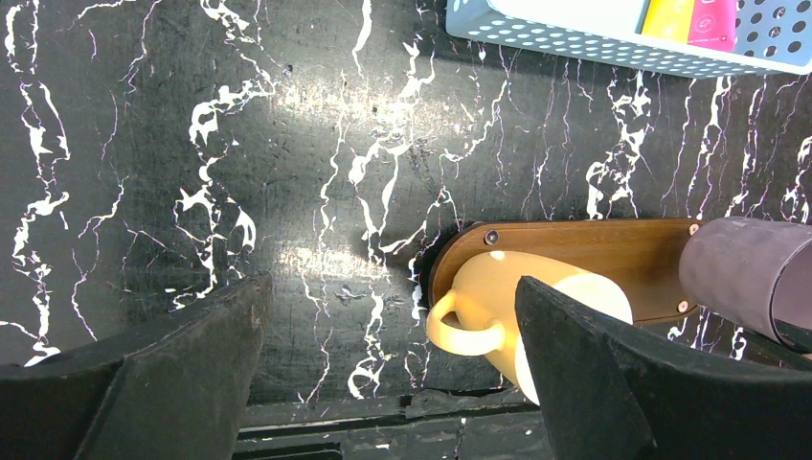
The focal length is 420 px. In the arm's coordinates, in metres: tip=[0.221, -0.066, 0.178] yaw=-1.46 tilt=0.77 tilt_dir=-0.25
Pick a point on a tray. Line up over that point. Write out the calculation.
Tray: pixel (594, 247)
Where the gripper would land: (321, 221)
Offset right in the picture ~ 0.225 m
Offset up in the picture ~ -0.027 m
Picture right, in the arm's axes = (cos(yaw), sin(yaw)) = (cos(-1.46), sin(-1.46)) = (0.111, -0.994)
Picture up, in the arm's axes = (-sin(yaw), cos(yaw)) = (0.994, 0.111)
Move = offset right * picture right + offset up * picture up = 0.225 * (0.111, -0.994) + (-0.027) * (0.994, 0.111) = (-0.002, -0.227) m
Target = tip + move = (0.221, -0.066) + (-0.002, -0.227) = (0.219, -0.293) m
Length of the move = sqrt((-0.002)**2 + (-0.227)**2) = 0.227 m
Lined up to begin with (within 0.02 m)? 0.227 >= 0.02, so no
